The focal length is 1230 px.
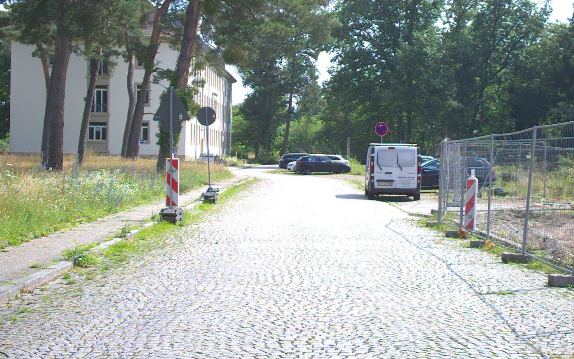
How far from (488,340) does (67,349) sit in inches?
133

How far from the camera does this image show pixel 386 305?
1240cm

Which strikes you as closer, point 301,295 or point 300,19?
point 301,295

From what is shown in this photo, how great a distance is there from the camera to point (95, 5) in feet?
162

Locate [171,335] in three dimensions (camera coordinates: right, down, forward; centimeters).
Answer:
(-94, 127, 1007)

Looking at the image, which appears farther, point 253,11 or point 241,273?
point 253,11

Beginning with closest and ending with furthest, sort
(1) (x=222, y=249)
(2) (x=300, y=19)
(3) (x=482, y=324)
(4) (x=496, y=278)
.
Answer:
(3) (x=482, y=324) < (4) (x=496, y=278) < (1) (x=222, y=249) < (2) (x=300, y=19)

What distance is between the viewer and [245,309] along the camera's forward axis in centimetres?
1187

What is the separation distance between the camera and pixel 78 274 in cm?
1596

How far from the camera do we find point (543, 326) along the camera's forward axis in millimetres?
11064

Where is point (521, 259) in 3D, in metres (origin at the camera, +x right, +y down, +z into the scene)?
(3.41, 1.16, 17.96)

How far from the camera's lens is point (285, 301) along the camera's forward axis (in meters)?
12.5

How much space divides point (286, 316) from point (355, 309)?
33.2 inches

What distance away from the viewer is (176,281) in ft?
47.7

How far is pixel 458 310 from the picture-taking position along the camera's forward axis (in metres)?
12.1

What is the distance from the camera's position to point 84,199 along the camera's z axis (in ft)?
83.9

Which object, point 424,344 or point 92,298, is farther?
point 92,298

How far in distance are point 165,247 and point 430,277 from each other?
6.36 m

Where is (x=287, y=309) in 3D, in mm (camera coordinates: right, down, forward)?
(7, 1250, 11991)

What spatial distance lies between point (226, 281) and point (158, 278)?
0.96 m

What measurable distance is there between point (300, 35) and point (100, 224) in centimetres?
3186

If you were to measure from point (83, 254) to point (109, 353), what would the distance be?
771cm

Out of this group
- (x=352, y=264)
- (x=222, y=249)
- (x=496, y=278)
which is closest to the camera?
(x=496, y=278)
